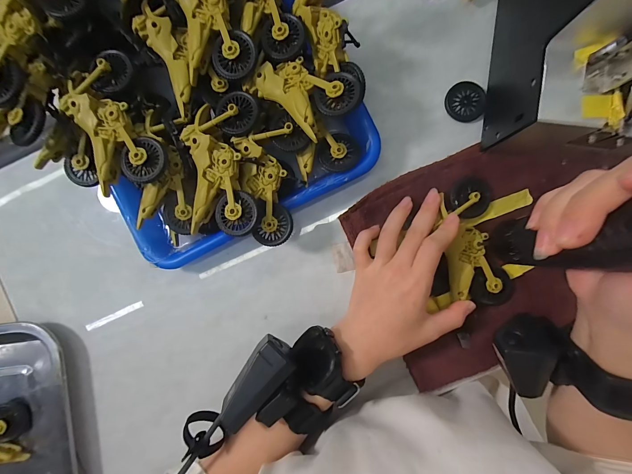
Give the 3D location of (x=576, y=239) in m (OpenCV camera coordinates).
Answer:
(0.123, 0.001, 0.136)

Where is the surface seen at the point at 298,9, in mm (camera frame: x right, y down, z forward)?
(-14, -189, 240)

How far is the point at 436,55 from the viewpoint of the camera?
0.29 meters

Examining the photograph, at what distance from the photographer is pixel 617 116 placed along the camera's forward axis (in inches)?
7.86

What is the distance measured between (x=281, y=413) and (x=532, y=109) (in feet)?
0.96

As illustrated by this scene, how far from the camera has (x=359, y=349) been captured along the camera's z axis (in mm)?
239

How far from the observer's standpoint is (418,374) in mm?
278

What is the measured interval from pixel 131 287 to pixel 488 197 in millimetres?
368

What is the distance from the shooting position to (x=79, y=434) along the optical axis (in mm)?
284

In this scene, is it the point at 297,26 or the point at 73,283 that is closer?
the point at 297,26

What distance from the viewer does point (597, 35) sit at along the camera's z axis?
19.8cm

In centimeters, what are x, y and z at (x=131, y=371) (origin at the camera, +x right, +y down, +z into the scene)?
(-19.1, 13.9, 29.9)

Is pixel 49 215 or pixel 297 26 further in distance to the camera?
pixel 49 215

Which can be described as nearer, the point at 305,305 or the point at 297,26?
the point at 297,26

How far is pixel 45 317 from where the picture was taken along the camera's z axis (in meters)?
0.30

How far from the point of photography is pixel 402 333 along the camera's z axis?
239 mm

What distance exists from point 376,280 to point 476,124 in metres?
0.18

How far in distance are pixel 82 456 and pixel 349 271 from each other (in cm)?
32.2

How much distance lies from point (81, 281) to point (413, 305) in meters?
0.34

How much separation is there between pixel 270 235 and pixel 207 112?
11.7cm

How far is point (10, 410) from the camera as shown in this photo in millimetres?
289
